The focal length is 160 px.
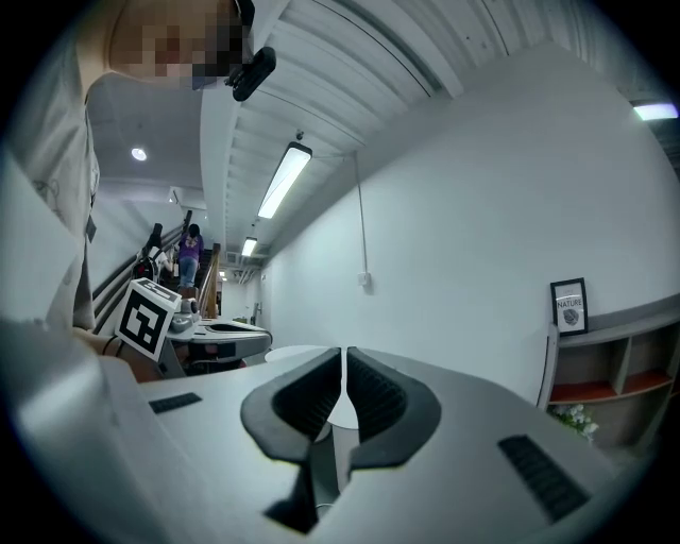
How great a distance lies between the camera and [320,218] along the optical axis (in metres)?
1.729

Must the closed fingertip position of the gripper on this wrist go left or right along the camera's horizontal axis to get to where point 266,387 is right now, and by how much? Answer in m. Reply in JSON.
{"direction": "left", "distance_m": 0.027}

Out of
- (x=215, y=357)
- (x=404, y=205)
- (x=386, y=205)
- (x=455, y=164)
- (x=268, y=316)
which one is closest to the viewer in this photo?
(x=215, y=357)

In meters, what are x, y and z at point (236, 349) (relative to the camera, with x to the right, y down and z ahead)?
(-0.124, 0.092, 0.158)

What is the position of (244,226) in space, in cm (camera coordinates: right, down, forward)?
(-177.0, -80.7, 263.0)

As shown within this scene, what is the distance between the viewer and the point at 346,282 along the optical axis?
1280mm

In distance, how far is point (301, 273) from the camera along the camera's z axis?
199.1cm

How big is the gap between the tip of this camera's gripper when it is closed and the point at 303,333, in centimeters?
190.0

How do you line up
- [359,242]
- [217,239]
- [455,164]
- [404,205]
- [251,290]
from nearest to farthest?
[455,164] → [404,205] → [359,242] → [217,239] → [251,290]

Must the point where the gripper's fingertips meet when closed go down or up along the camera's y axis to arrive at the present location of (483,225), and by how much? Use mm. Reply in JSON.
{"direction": "up", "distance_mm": 252}

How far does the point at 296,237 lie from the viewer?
2227 millimetres

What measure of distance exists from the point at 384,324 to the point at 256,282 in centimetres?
402.4

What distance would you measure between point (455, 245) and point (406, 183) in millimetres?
511

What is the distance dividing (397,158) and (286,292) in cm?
217.8

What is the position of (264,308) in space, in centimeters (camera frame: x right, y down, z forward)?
(-181.5, 88.7, 349.5)

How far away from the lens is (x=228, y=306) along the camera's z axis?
14.179ft

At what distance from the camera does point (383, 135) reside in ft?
3.495

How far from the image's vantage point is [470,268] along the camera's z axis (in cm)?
60.4

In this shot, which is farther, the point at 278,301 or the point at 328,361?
the point at 278,301

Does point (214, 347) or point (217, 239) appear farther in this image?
point (217, 239)

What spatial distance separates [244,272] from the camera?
398.7 cm

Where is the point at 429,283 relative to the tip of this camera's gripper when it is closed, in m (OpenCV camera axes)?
(0.457, 0.010, 0.652)

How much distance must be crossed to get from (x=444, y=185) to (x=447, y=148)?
24.6 cm

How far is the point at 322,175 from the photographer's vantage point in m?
1.637

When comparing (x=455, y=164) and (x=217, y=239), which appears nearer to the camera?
(x=455, y=164)

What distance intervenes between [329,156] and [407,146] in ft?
2.625

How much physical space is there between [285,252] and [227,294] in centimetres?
330.5
